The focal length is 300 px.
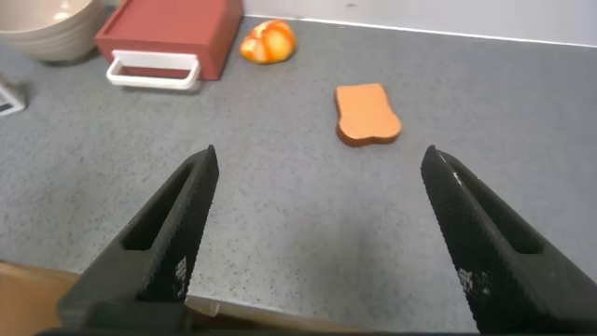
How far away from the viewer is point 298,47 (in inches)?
23.28

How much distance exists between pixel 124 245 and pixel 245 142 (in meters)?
0.403

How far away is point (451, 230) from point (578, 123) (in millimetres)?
557

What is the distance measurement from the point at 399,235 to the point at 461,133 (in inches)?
8.15

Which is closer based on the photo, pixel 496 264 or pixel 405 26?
pixel 496 264

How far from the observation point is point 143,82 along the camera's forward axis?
0.490 meters

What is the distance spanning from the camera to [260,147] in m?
0.468

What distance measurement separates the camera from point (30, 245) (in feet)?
1.298

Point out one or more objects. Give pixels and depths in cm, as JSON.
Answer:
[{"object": "handle", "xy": [153, 72], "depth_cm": 53.8}]

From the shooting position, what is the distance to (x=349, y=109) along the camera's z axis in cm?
47.6

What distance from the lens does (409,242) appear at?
0.387 meters

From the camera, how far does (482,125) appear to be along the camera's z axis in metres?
0.482

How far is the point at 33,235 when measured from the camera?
0.403 meters

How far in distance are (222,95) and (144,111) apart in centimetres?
13.5

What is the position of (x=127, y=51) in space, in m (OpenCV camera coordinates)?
(-0.284, -0.201, 0.505)

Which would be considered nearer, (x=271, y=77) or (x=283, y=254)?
(x=283, y=254)

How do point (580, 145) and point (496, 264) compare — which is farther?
point (580, 145)

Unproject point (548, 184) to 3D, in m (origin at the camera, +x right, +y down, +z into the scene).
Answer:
(0.358, 0.018, 0.426)
